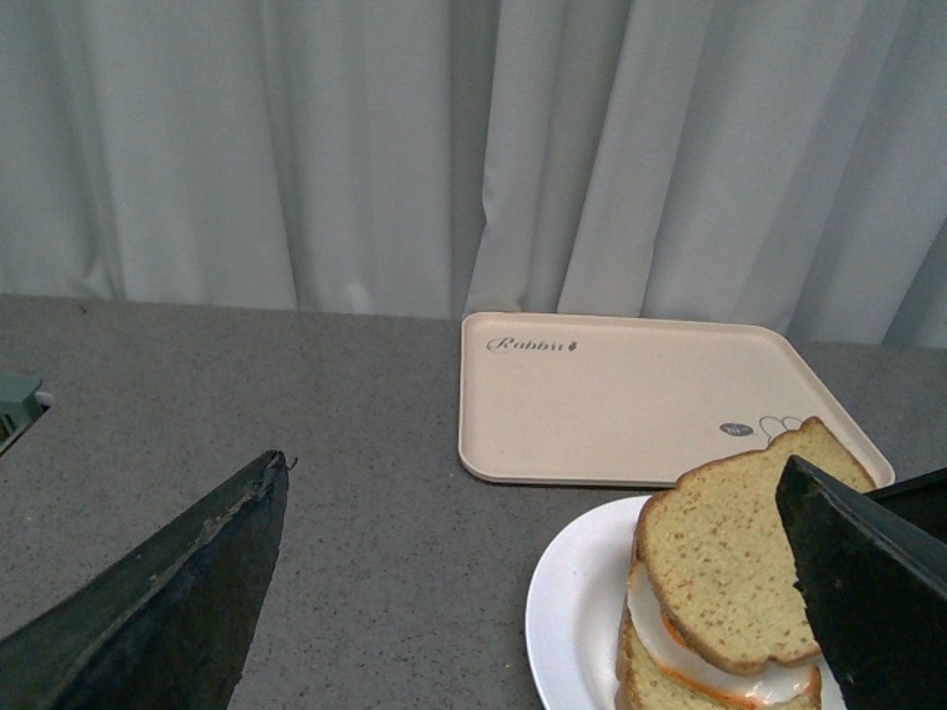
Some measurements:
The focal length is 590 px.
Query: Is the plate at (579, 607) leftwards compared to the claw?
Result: no
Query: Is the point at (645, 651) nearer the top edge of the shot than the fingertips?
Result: No.
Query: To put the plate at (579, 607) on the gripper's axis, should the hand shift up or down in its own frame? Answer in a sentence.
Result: For pointing at the plate at (579, 607), the required vertical shift in the gripper's own frame is down.
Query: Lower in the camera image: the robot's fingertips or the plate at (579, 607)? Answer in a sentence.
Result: The plate at (579, 607) is lower in the camera image.
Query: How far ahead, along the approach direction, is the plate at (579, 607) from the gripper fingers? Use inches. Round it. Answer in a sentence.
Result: In the pointing direction, the distance still to close between the jaws and the plate at (579, 607) is 7 inches.
